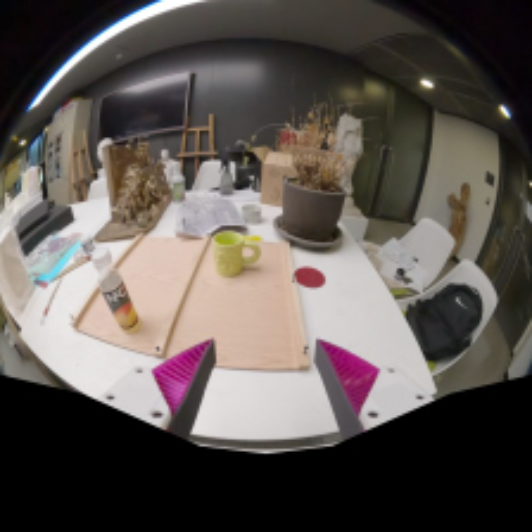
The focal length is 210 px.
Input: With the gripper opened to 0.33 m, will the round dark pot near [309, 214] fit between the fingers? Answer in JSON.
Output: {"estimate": true}
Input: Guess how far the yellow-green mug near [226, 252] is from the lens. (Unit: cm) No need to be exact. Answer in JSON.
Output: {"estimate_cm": 51}
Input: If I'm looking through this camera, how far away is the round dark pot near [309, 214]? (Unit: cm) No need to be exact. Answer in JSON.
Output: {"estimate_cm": 66}
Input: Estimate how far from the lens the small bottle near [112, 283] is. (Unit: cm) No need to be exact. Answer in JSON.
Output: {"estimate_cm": 30}
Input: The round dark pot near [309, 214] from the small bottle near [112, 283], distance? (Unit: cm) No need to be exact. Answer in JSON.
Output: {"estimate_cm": 59}
